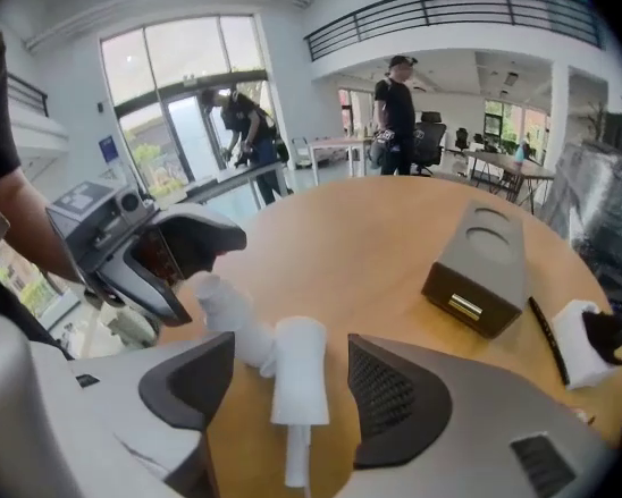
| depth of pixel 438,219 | 474mm |
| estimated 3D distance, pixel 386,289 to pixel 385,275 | 39mm |
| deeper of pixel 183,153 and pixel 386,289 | pixel 183,153 |
